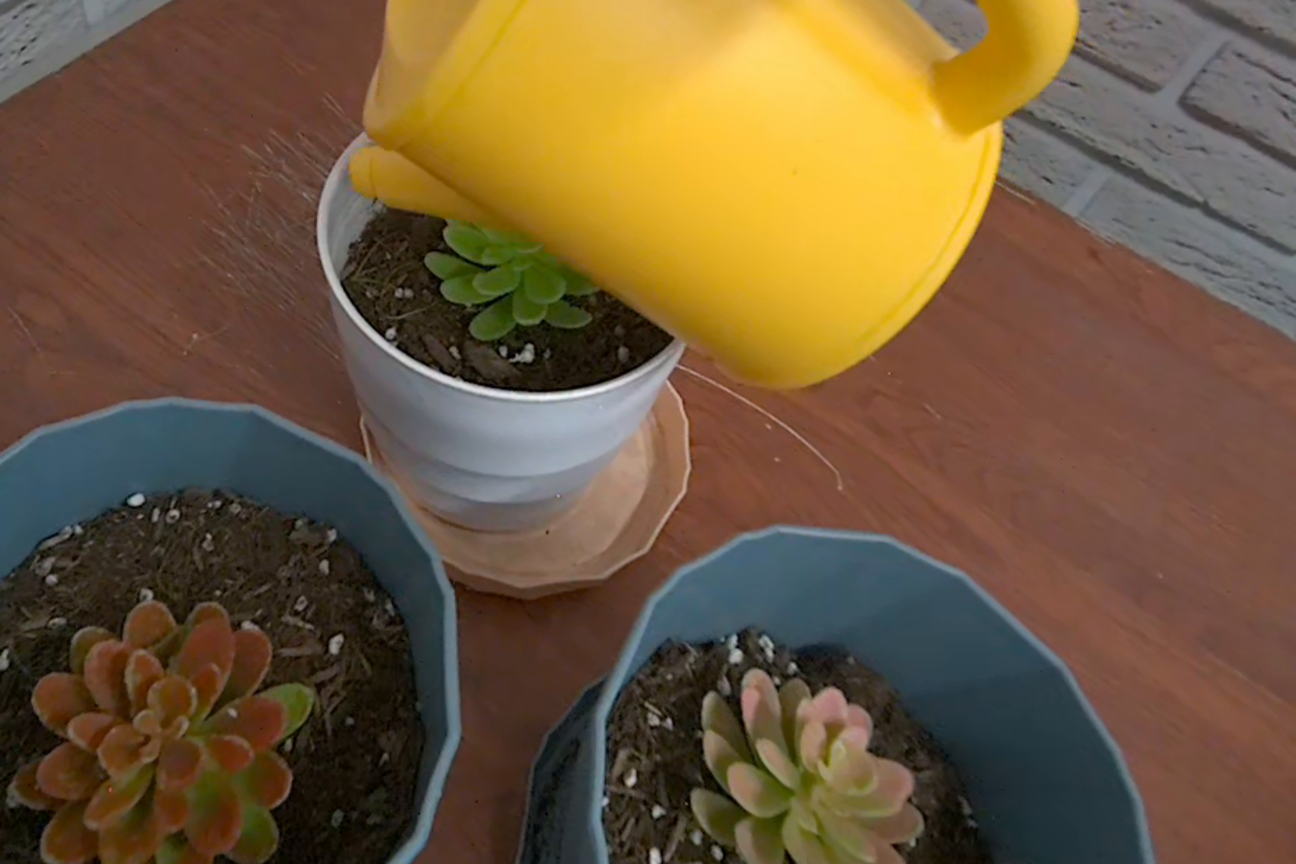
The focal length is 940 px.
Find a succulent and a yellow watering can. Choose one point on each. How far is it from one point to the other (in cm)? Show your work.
Succulent: pixel (160, 785), depth ≈ 21.9 cm
Yellow watering can: pixel (661, 89), depth ≈ 18.5 cm
Offset in the image plane ≈ 18.1 cm
Depth offset = 21.9 - 18.5 = 3.4 cm
Distance = √(offset in the image plane² + depth offset²) = √(18.1² + 3.4²) = 18.4 cm
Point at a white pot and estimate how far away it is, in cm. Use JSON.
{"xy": [494, 454], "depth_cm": 30.8}
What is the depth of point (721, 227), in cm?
20.3
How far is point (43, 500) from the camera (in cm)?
26.3
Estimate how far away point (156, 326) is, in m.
0.410
